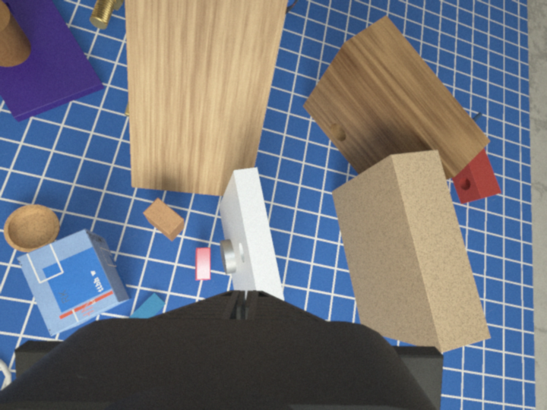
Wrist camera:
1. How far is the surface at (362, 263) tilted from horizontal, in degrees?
90 degrees
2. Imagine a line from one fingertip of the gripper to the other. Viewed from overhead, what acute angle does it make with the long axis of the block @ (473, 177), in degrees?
73 degrees
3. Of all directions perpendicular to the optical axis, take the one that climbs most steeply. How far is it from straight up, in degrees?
71 degrees
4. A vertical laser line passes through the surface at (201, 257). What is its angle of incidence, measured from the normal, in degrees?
0 degrees
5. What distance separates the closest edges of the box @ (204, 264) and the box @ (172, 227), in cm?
2.9 centimetres
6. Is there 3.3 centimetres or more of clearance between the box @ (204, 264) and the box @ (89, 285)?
yes
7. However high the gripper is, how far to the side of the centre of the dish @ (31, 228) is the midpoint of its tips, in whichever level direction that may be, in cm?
19.8 centimetres
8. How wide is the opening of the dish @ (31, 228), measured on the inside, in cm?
4.3 centimetres
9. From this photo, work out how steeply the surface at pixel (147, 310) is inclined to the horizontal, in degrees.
0 degrees
